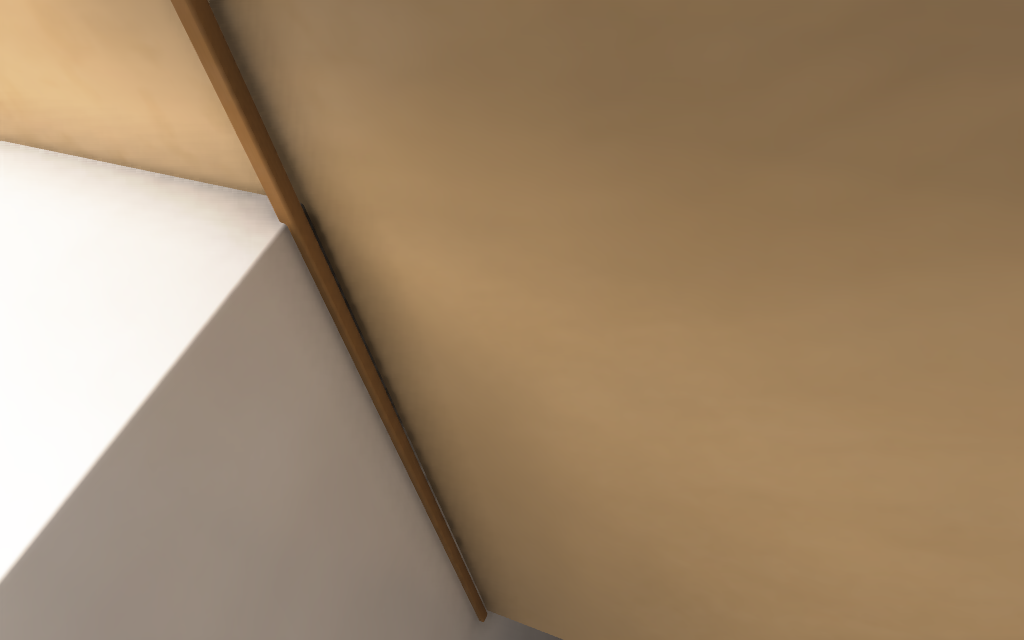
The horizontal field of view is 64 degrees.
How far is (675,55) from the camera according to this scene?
25.3cm

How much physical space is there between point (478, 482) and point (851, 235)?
35.8 centimetres

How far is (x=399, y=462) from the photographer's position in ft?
1.832

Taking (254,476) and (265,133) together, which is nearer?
(265,133)

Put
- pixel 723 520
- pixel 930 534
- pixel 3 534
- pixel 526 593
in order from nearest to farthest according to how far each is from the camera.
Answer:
pixel 3 534
pixel 930 534
pixel 723 520
pixel 526 593

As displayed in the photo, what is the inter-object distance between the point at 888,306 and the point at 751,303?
1.98 inches

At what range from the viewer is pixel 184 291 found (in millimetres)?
369

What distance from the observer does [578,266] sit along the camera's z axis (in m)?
0.350

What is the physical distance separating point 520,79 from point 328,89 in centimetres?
8.9

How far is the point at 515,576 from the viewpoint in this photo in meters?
0.699

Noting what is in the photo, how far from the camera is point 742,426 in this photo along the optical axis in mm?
392

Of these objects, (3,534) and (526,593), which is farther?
(526,593)

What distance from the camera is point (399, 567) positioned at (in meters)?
0.597

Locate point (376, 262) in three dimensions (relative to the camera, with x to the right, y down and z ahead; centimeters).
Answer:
(-6.9, -2.9, 41.2)

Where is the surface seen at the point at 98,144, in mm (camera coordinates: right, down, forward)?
(-220, -94, 433)

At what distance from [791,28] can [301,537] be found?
37.0cm

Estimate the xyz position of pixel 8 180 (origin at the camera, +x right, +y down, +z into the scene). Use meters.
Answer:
(-0.277, -0.077, 0.446)

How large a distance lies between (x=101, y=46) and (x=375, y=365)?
22.5 cm

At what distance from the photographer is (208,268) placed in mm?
377

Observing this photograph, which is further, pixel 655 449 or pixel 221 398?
pixel 655 449

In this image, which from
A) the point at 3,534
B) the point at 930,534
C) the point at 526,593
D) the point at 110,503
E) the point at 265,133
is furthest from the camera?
the point at 526,593

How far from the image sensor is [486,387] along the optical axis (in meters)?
0.465

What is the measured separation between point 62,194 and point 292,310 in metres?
0.144
